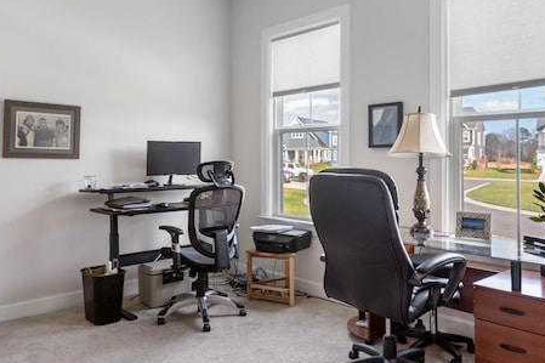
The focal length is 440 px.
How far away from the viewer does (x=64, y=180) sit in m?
3.77

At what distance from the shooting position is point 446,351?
9.01 feet

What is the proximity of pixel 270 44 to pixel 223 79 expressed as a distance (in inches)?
26.7

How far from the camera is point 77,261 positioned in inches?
152

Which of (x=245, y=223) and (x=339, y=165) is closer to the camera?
(x=339, y=165)

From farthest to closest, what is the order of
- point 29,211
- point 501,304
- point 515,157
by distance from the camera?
point 29,211 > point 515,157 > point 501,304

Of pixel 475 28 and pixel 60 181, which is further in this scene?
pixel 60 181

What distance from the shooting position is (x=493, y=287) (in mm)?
2339

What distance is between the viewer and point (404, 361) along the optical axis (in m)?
2.33

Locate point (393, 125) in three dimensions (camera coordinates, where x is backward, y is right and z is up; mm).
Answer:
(-3432, 947, 434)

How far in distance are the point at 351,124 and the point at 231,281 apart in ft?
6.45

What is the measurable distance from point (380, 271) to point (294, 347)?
1103 mm

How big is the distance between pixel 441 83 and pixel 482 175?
0.72m

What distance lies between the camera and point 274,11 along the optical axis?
443cm

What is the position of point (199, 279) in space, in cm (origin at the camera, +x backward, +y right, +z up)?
(-348, -57, -78)

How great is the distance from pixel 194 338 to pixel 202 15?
3.26 meters

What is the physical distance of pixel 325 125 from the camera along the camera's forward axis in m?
4.09

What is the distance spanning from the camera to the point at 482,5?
3.00 meters

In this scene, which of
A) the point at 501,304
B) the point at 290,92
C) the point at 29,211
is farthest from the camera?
the point at 290,92

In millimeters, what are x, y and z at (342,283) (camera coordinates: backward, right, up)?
(-2292, 368, -533)

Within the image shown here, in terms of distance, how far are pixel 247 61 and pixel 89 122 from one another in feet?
5.75

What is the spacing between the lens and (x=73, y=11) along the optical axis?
3.79m

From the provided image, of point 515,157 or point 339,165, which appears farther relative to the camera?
point 339,165
